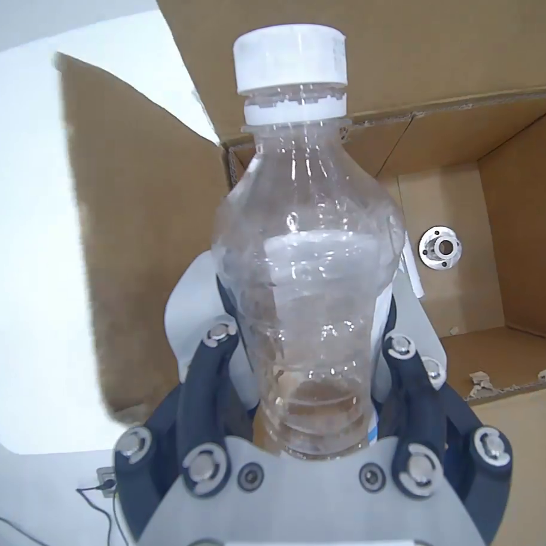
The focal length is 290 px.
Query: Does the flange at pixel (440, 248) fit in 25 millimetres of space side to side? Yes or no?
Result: No
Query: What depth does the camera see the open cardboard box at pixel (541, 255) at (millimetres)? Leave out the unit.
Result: 298
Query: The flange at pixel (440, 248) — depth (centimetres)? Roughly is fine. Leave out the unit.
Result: 37
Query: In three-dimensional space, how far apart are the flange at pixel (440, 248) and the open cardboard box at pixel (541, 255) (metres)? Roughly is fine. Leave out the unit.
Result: 0.11
